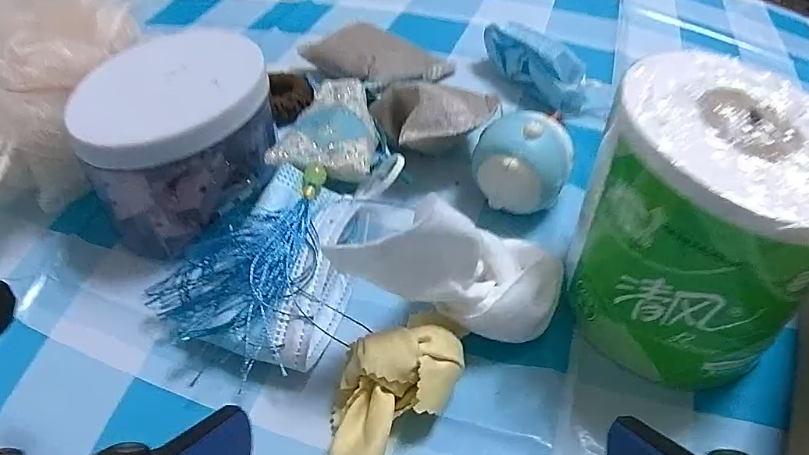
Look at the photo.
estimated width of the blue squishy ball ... 45 mm
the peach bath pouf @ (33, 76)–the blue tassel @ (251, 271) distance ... 158 mm
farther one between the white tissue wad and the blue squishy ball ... the blue squishy ball
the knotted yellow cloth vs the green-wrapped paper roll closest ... the green-wrapped paper roll
